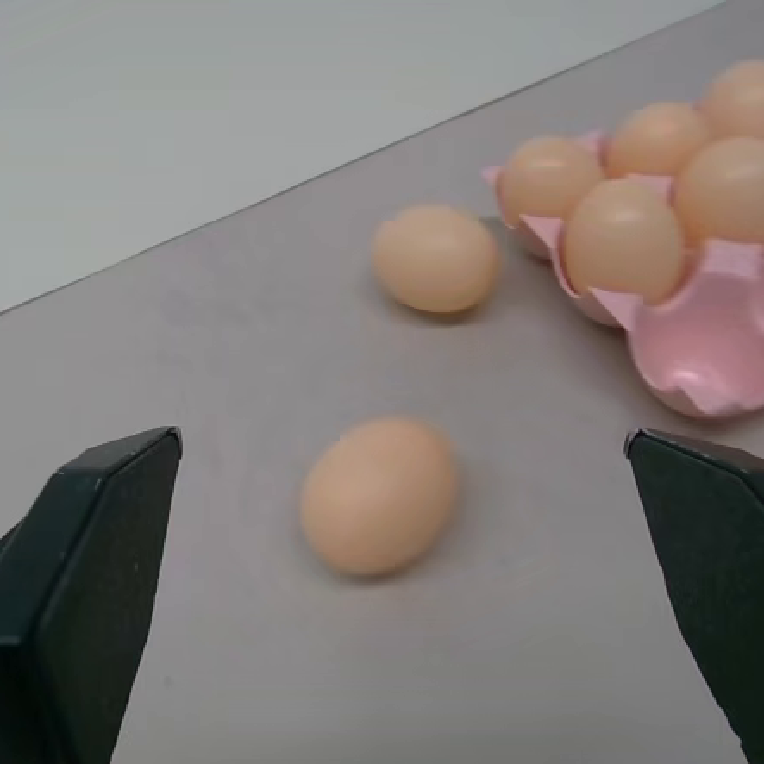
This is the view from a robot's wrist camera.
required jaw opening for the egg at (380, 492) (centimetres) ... 5
